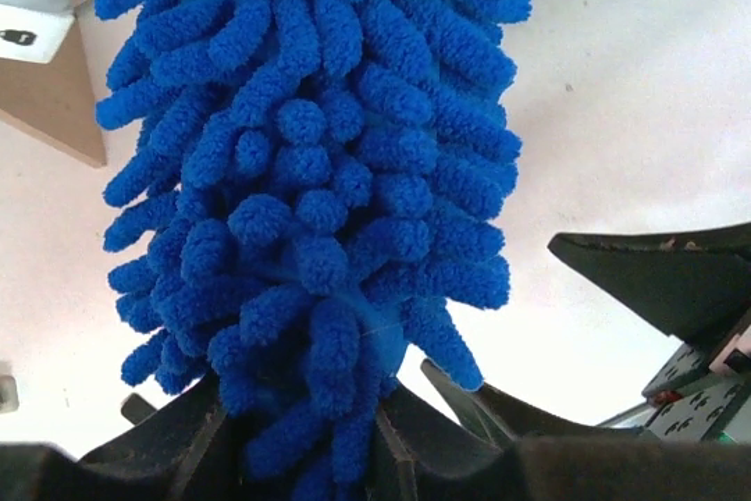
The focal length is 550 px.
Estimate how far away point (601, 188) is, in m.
0.441
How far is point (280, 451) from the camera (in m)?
0.102
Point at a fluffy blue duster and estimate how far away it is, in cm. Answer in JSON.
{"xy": [316, 180], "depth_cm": 10.1}
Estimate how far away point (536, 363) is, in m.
0.443
